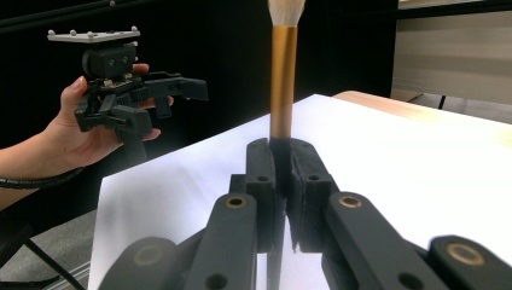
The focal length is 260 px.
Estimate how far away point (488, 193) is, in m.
0.27
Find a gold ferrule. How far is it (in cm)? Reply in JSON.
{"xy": [283, 33], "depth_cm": 7.2}
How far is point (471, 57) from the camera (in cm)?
123.9
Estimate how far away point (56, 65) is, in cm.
88.6
